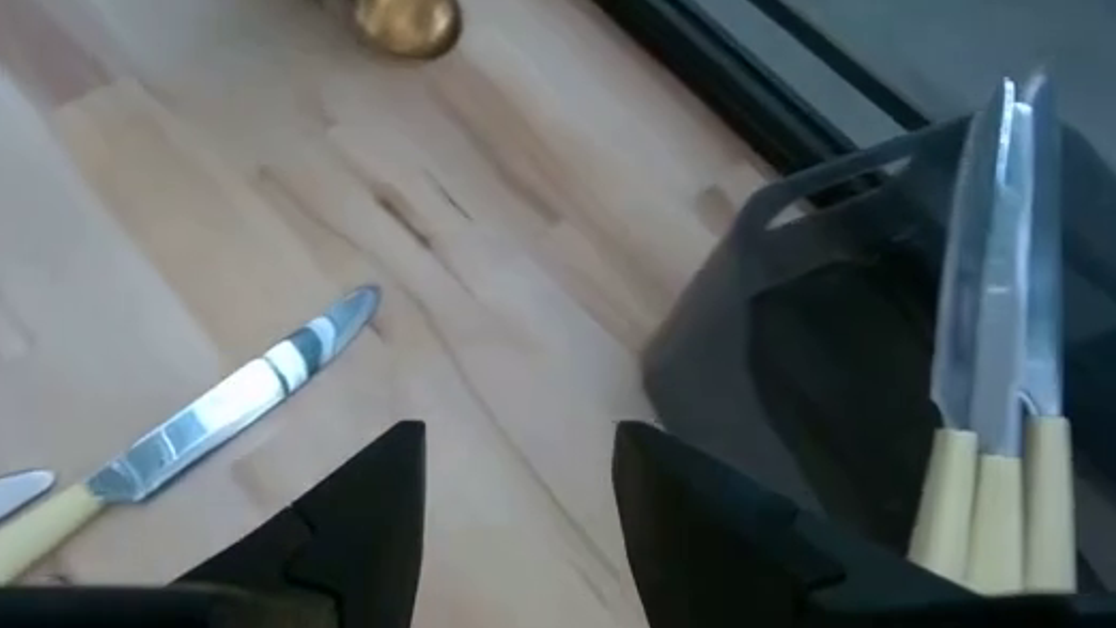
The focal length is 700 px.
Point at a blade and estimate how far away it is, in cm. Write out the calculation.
Location: (266, 381)
Edge pixels: (104, 496), (378, 302)
Size in pixels = sqrt((378 - 104)^2 + (496 - 302)^2) = 336 px
Real size: about 10.4 cm
Distance = focal length * real size / size in pixels = 700 * 10.4 / 336 = 21.7 cm
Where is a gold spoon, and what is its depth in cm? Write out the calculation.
Location: (403, 5)
Edge pixels: (349, 2), (456, 2)
Size in pixels = 456 - 349 = 107 px
Real size: about 4.6 cm
Distance = focal length * real size / size in pixels = 700 * 4.6 / 107 = 30.1 cm
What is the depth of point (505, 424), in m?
0.23
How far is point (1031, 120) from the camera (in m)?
0.21
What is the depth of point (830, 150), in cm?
28.4
